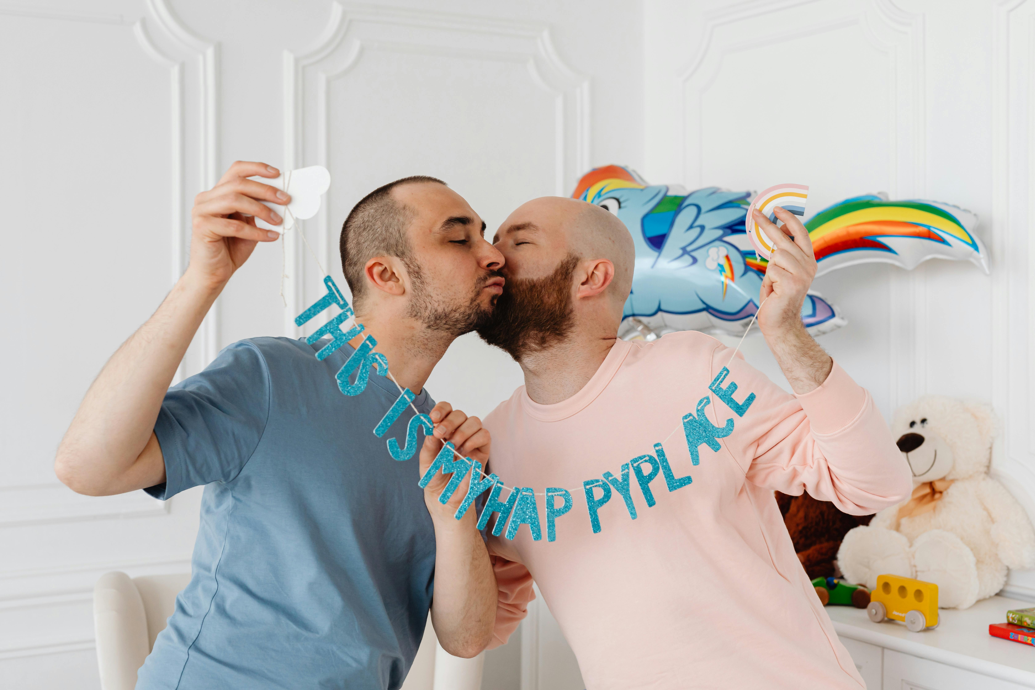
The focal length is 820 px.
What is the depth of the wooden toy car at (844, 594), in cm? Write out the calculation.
Edge pixels: (815, 589), (870, 594)
True size ≈ 14.3 cm
Size in pixels = √((870 - 815)² + (594 - 589)²) = 55 px
Distance = focal length × true size / size in pixels = 820 × 14.3 / 55 = 213.2 cm
